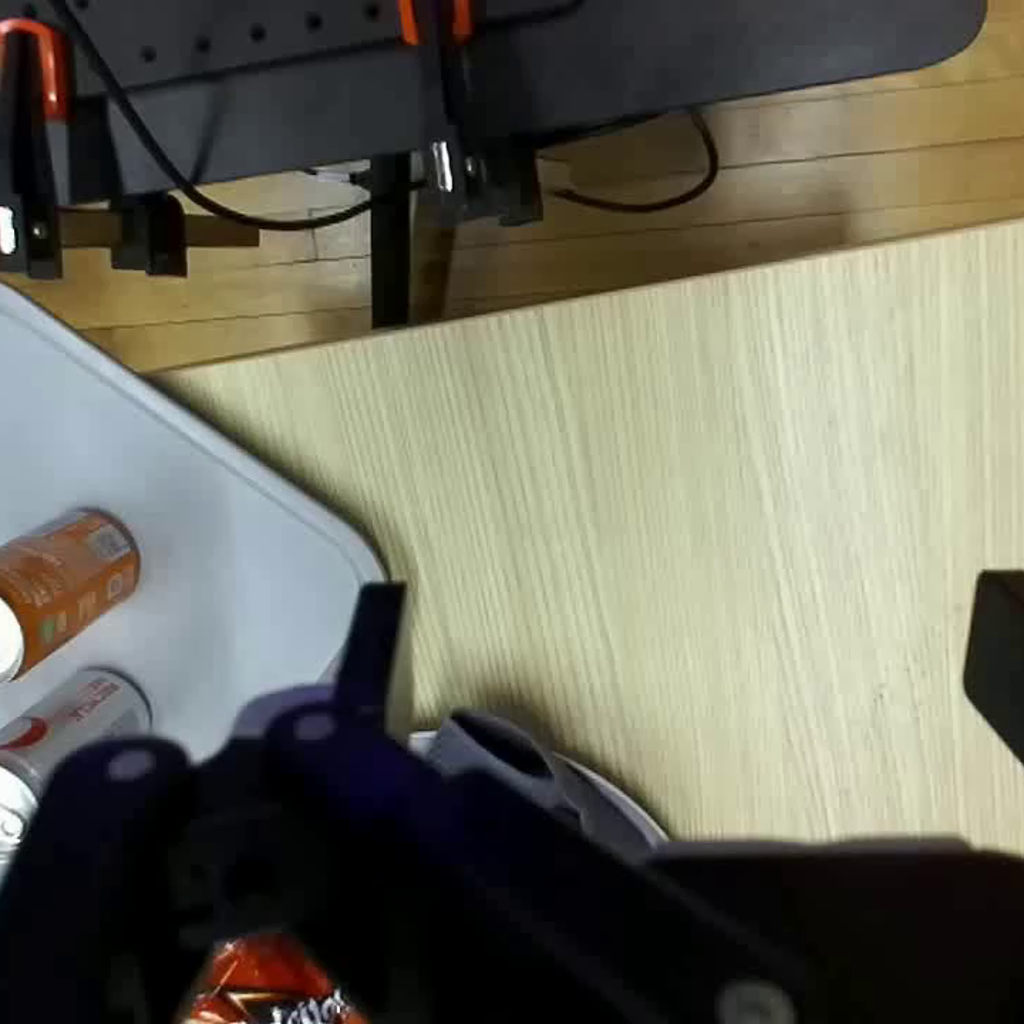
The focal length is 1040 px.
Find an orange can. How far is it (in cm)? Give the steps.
Position in the image: (9, 606)
Opposite edges: (1, 547), (53, 650)
Apparent size = √((53 − 1)² + (650 − 547)²) = 115 px
Physical size ≈ 5.3 cm
Depth = focal length × physical size / apparent size = 1040 × 5.3 / 115 = 47.9 cm
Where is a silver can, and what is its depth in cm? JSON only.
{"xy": [97, 708], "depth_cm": 54.4}
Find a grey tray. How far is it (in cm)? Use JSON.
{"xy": [3, 428], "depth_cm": 55.0}
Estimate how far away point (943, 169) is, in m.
1.071
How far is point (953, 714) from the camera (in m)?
0.507
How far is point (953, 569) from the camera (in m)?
0.487
